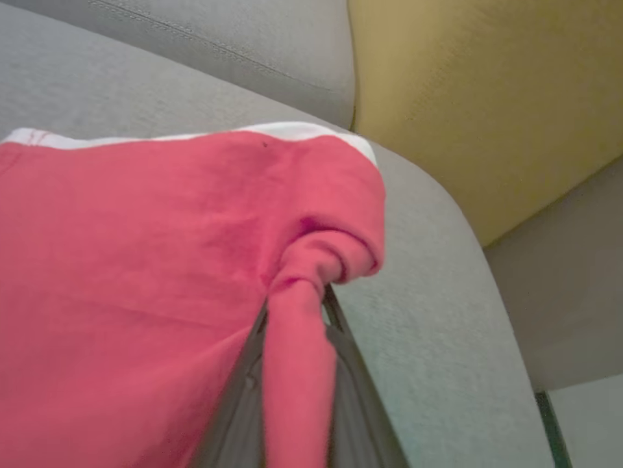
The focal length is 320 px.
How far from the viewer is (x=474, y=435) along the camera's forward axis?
17.5cm

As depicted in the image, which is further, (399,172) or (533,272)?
(533,272)

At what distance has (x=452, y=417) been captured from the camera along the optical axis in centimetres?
17.6

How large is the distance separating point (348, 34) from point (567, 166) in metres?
0.40

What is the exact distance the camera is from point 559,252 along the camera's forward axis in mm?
490

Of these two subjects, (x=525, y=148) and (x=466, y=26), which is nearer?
(x=466, y=26)

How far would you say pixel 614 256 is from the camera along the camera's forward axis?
42.8 cm

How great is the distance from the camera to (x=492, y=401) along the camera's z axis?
0.20 m

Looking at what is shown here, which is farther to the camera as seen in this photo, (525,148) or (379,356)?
(525,148)

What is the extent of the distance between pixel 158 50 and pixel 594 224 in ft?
2.01

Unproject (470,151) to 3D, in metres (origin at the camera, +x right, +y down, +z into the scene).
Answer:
(0.199, -0.102, 0.419)

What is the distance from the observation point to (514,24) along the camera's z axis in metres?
0.32

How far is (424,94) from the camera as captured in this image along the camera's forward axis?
0.40 meters

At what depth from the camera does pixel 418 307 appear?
217 mm

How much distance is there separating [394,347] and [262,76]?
0.36 meters

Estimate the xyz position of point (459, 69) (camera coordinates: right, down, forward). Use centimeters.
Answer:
(16.0, -17.8, 36.7)

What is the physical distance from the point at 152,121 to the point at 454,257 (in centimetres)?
25.8

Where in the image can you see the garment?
(76, 260)
